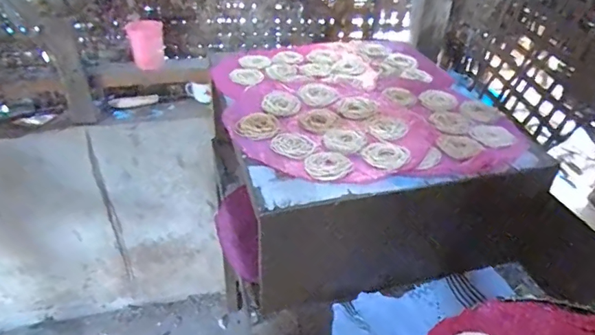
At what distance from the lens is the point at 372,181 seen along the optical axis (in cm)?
70.2

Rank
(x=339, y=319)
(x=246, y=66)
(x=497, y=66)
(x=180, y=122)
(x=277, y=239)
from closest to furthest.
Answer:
(x=277, y=239) → (x=339, y=319) → (x=246, y=66) → (x=497, y=66) → (x=180, y=122)

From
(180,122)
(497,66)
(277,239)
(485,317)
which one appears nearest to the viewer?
(485,317)

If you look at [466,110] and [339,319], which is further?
[466,110]

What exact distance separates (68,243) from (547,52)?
4.609ft

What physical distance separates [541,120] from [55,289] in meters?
1.50

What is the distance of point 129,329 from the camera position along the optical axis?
1666 millimetres

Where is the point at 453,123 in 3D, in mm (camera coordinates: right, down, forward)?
(297, -84, 860)

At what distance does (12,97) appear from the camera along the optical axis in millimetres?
1194

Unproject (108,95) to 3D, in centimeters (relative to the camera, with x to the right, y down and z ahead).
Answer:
(-50.3, -19.3, 120.4)

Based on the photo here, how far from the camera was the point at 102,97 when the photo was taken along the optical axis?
3.963 ft

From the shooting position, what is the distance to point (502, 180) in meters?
0.75

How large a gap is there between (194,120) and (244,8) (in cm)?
34.6

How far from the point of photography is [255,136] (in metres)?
0.79

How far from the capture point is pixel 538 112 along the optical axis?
95.6cm

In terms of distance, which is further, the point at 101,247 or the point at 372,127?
the point at 101,247

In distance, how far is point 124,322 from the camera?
5.383ft

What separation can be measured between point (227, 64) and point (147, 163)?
47.6 centimetres

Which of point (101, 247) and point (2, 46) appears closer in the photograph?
point (2, 46)

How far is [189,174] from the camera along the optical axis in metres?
1.39

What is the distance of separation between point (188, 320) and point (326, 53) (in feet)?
3.67

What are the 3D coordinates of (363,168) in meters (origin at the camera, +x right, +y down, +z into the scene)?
(0.108, 0.002, 0.738)

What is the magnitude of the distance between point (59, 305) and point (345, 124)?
126.0 cm
